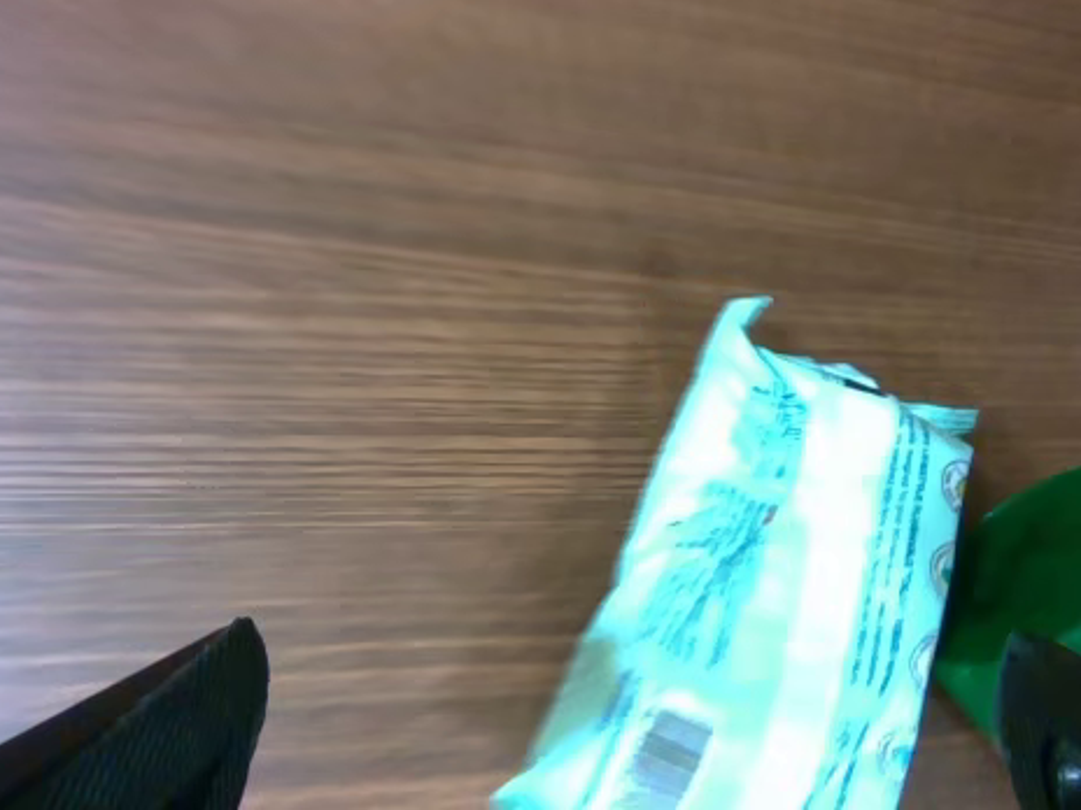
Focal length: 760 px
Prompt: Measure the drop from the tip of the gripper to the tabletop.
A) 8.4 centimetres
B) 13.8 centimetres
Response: A)

